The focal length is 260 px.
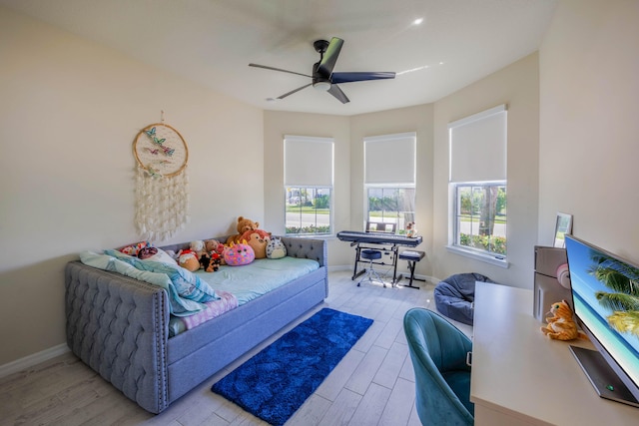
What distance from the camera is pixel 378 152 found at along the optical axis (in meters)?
4.60

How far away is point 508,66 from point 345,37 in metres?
2.04

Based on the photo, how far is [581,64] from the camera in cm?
150

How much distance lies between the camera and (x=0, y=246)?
2055mm

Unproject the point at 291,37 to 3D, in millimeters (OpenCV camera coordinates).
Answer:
(-263, -1627, 2414)

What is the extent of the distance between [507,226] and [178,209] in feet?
13.2

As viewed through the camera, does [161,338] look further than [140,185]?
No

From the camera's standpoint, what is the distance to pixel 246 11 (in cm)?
209

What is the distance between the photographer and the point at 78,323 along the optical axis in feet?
7.27

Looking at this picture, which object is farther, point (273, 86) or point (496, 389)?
point (273, 86)

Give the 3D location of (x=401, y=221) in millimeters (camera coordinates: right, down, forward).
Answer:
(1432, 156, 4535)

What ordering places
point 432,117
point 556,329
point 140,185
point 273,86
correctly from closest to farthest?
point 556,329 < point 140,185 < point 273,86 < point 432,117

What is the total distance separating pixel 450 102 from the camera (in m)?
3.83

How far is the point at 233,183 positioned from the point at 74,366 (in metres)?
2.60

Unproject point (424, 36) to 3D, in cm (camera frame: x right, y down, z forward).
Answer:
(97, -163, 241)

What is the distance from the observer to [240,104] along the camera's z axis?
4.05 meters

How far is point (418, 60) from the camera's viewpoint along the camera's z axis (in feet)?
9.32

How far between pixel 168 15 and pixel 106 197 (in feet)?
5.87

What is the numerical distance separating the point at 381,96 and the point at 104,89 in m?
3.34

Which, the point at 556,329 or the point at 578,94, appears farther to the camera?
the point at 578,94

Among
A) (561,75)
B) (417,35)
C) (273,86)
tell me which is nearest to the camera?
(561,75)

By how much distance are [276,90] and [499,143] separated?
296 cm

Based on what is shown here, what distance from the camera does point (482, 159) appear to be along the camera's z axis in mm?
3404
